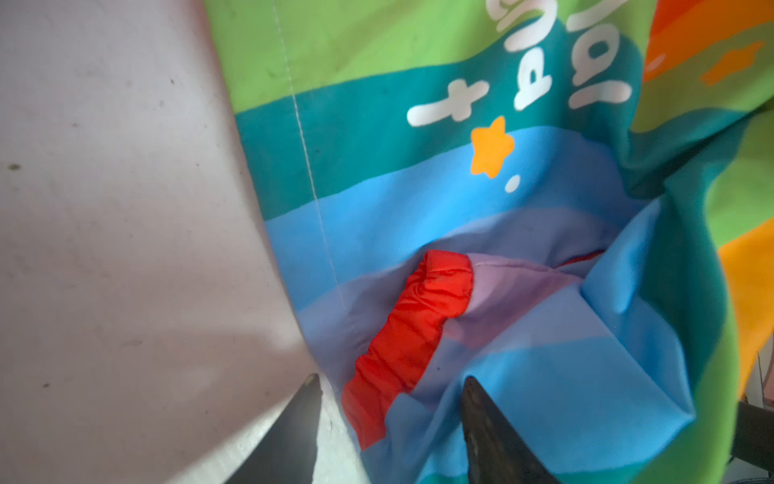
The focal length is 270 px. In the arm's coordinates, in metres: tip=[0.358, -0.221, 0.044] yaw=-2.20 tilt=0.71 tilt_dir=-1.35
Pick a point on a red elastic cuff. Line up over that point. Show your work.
Red elastic cuff: at (415, 318)
Where the gripper would land: (372, 377)
Gap right in the picture: about 0.016 m
Gap up in the picture: about 0.021 m
Picture right, in the arm's axes = (cos(yaw), sin(yaw)) = (cos(-2.20), sin(-2.20)) = (-0.589, -0.808)
Picture up, in the arm's axes = (-sin(yaw), cos(yaw)) = (0.808, -0.589)
Move = gap right * picture right + gap up * picture up = 0.016 * (-0.589, -0.808) + 0.021 * (0.808, -0.589) = (0.008, -0.025) m
New position = tip + move = (0.358, -0.221) + (0.008, -0.025) = (0.366, -0.246) m
Length of the move = sqrt(0.008^2 + (-0.025)^2) = 0.026 m
Lined up already (within 0.02 m)? 0.026 >= 0.02, so no
